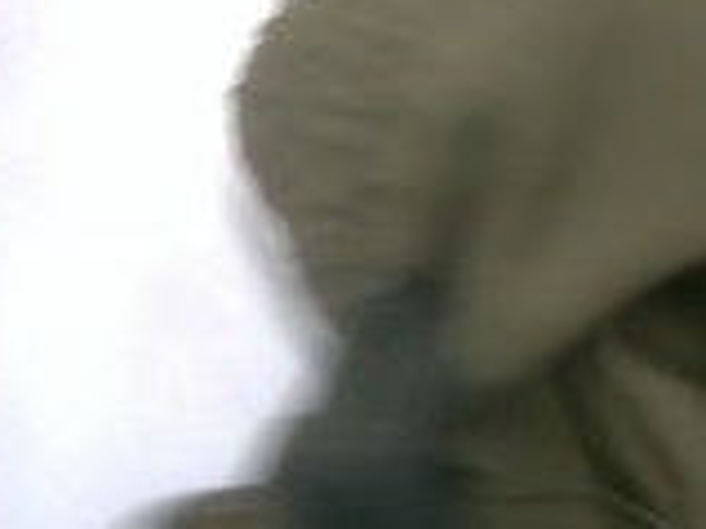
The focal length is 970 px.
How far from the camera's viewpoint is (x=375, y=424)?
81 millimetres

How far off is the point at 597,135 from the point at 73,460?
0.088 metres

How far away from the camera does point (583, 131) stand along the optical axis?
11.1 cm

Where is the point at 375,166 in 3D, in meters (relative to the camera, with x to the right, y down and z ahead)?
(0.003, -0.012, 0.117)

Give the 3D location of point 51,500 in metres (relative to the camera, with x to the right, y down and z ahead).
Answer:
(-0.042, 0.033, 0.145)

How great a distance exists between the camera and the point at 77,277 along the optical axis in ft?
0.529

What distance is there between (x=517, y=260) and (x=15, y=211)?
0.314ft

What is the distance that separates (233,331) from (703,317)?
7.0cm

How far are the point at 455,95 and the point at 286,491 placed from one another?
0.053 meters

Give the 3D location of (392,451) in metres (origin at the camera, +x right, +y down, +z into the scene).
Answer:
(0.003, 0.015, 0.078)

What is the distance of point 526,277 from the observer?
10.8 centimetres

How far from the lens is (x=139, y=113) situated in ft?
0.566

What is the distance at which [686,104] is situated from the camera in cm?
11.2

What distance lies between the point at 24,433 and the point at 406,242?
7.1cm

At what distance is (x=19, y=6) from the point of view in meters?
0.190

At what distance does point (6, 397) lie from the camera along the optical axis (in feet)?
0.507

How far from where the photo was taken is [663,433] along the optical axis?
0.335 feet

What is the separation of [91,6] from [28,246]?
0.048 m
